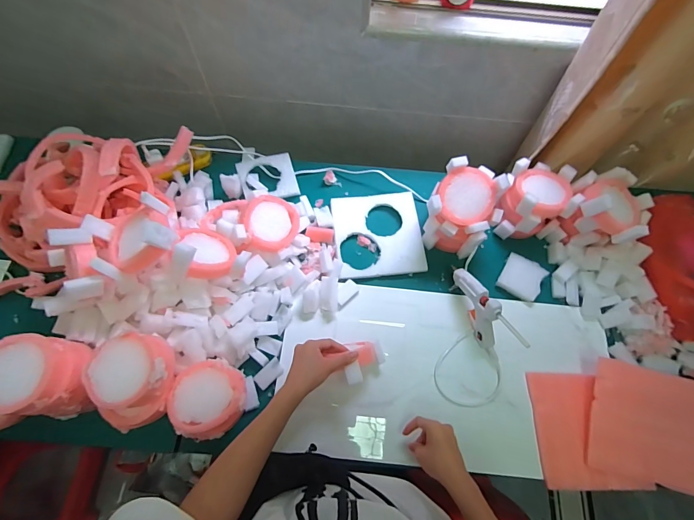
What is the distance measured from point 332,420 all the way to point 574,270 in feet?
1.77

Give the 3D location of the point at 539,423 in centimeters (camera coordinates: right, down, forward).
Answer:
(32.7, 27.7, 61.3)

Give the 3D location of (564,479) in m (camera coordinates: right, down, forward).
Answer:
(0.347, 0.349, 0.576)

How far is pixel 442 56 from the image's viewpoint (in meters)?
0.70

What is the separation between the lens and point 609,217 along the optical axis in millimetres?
613

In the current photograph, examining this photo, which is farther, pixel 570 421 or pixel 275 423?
pixel 570 421

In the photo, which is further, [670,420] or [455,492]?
[670,420]

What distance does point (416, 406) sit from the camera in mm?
618

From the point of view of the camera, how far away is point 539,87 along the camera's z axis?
0.74 m

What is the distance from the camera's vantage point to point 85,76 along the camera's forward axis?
36.99 inches

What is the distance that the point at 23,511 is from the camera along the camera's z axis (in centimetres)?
107.3

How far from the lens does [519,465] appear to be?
59.2 cm

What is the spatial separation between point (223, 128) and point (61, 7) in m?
0.42

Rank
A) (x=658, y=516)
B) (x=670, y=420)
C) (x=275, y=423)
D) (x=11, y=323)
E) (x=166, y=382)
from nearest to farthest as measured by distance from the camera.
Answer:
(x=275, y=423), (x=166, y=382), (x=670, y=420), (x=11, y=323), (x=658, y=516)

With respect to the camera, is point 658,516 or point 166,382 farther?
point 658,516

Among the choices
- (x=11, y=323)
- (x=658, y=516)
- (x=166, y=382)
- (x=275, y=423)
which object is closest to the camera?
(x=275, y=423)

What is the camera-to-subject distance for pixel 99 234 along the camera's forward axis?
555 millimetres

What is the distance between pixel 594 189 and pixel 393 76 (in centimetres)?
44.5

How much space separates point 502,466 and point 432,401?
145 millimetres

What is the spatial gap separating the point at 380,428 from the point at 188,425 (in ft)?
0.98

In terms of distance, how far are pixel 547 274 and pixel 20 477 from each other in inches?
58.89

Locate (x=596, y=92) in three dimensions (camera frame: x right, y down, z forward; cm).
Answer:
(41.9, -28.2, 60.8)

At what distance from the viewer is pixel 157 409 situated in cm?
51.1
